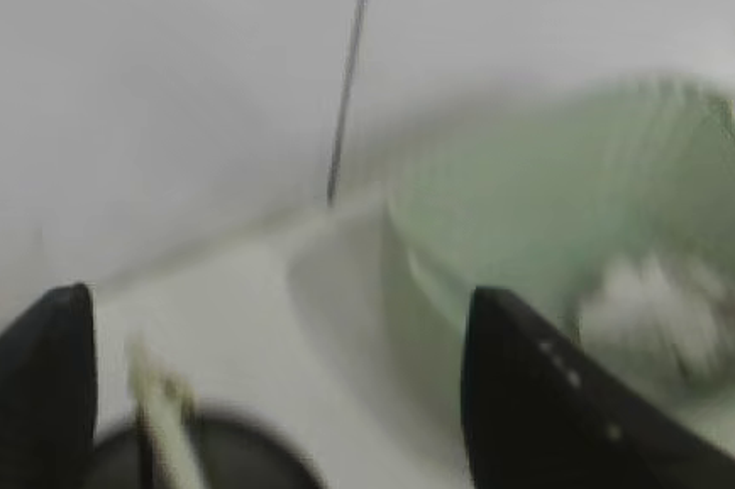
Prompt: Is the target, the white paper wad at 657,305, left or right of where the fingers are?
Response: right

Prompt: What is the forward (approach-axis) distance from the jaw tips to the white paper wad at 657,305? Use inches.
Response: 9.0in

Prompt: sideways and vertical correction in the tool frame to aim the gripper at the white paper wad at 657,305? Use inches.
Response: right: 7.0in and down: 5.5in

